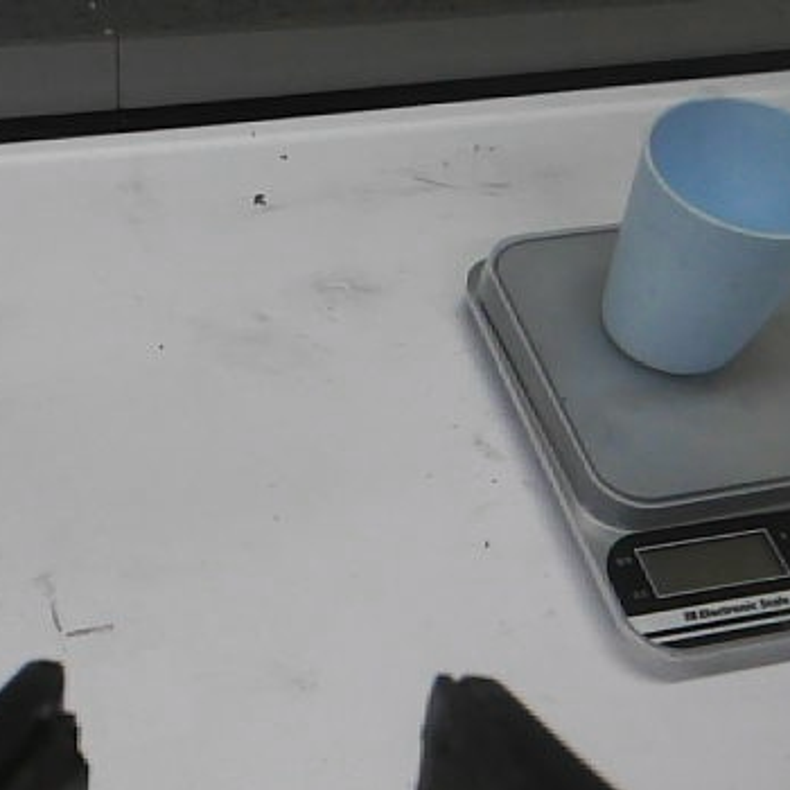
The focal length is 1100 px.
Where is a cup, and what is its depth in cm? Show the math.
Pixel: (723, 229)
Endpoints: (693, 374), (770, 107)
Size in pixels = sqrt((770 - 693)^2 + (374 - 107)^2) = 278 px
Real size: about 9.9 cm
Depth = focal length * real size / size in pixels = 1100 * 9.9 / 278 = 39.2 cm
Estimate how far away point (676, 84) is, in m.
0.624
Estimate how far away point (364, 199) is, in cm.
54.5
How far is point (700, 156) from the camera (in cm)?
41.3
